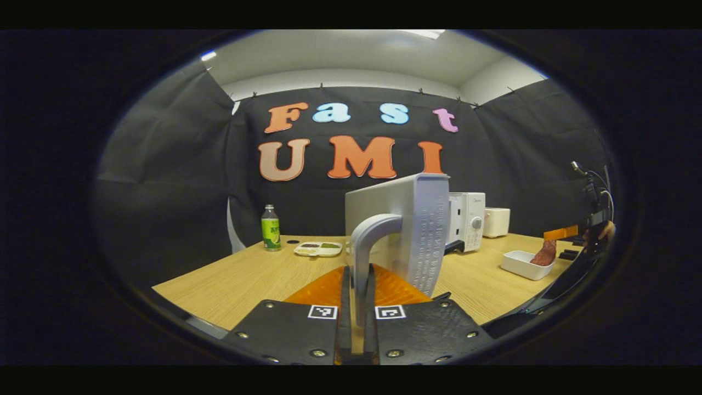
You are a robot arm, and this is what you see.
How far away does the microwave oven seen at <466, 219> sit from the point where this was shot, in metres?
About 0.457 metres from the camera.
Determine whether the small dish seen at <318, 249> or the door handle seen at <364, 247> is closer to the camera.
The door handle is in front.
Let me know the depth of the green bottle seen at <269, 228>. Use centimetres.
The camera is 53.8 centimetres from the green bottle seen at <269, 228>.
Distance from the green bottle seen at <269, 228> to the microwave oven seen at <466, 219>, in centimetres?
I'd say 64.1 centimetres.
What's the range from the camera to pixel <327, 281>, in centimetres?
It's roughly 11.2 centimetres from the lens.
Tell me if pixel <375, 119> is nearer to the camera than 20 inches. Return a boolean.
false
